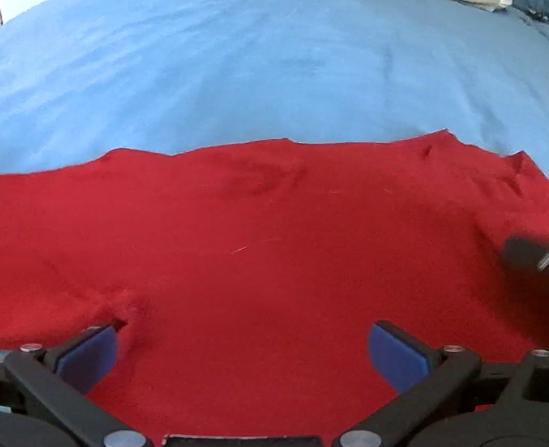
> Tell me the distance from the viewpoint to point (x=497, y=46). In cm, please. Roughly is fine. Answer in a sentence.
It's roughly 61cm from the lens.
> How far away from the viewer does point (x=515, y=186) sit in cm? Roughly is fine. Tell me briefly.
Roughly 30cm.
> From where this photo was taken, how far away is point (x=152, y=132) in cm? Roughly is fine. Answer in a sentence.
The camera is 30cm from point (x=152, y=132).
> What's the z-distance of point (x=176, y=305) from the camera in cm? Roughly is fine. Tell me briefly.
Roughly 20cm.
